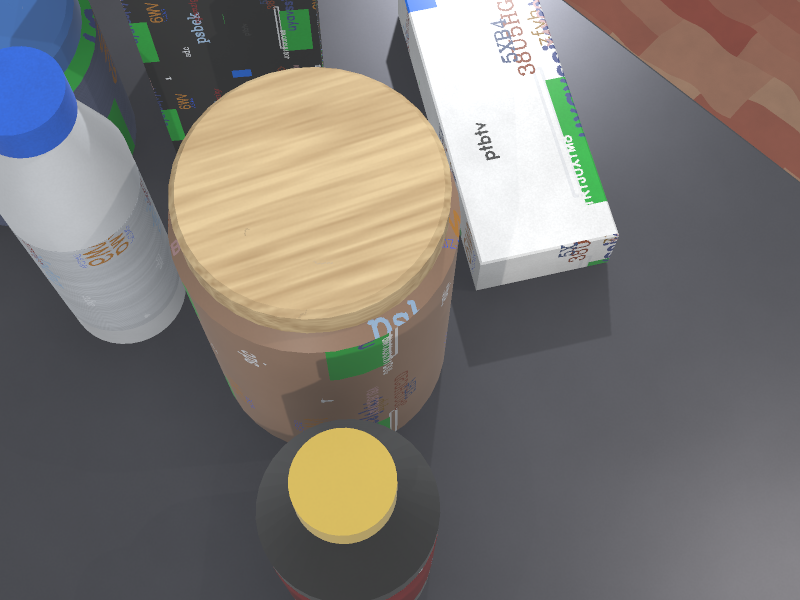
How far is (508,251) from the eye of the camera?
43.5 cm

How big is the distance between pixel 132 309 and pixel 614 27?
951 millimetres

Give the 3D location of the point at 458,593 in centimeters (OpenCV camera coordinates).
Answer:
(2.2, 10.9, 41.3)

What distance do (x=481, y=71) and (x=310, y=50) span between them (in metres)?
0.098

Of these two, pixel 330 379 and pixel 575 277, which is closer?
pixel 330 379

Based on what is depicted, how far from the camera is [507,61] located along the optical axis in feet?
1.537

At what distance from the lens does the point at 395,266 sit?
0.310m

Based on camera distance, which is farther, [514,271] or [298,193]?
[514,271]

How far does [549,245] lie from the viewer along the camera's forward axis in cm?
43.7

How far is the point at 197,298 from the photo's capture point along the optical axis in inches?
12.87

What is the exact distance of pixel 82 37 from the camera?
409mm

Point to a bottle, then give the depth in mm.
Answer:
(82, 204), 348 mm

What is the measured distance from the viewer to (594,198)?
1.458 feet

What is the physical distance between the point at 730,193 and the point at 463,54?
129 millimetres

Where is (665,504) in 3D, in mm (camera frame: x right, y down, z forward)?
(102, 78, 426)

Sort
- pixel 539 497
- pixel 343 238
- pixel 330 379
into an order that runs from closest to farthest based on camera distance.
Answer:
pixel 343 238 → pixel 330 379 → pixel 539 497

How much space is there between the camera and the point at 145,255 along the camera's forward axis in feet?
1.304
